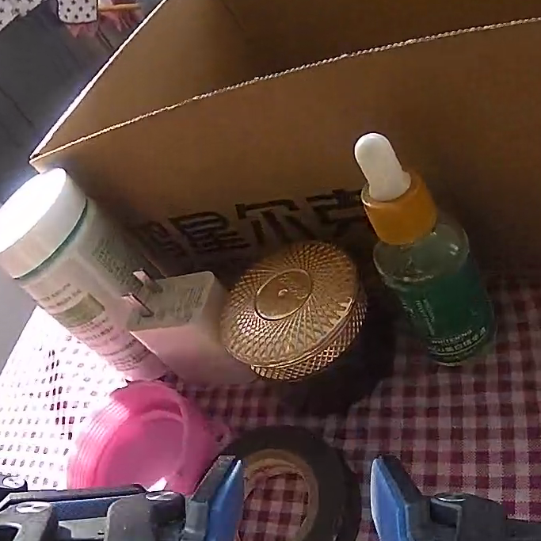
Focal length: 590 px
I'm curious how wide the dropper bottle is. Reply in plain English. About 29 millimetres.
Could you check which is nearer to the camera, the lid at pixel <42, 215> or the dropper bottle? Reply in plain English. The dropper bottle is closer to the camera.
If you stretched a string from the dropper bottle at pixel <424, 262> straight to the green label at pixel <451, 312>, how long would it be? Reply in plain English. Somewhere around 22 millimetres.
